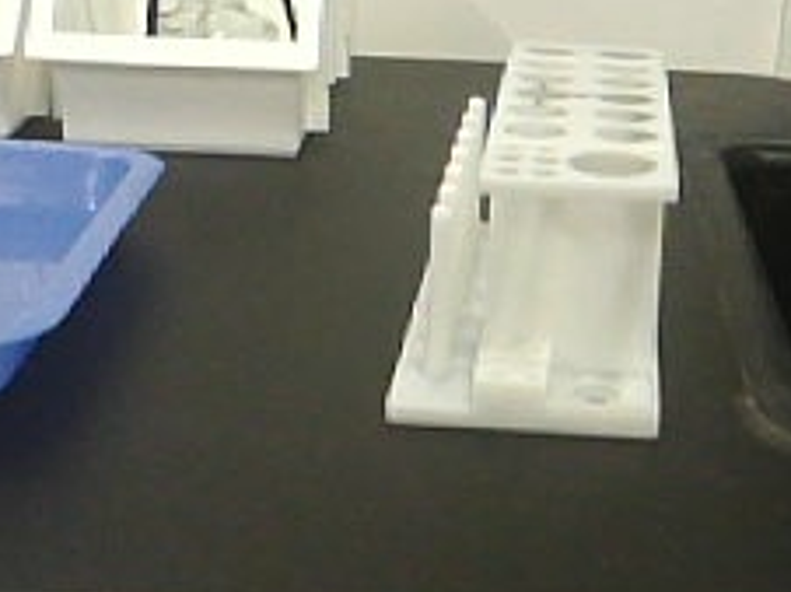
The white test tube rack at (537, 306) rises 97 mm from the work surface.
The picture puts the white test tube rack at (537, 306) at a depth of 637 mm.
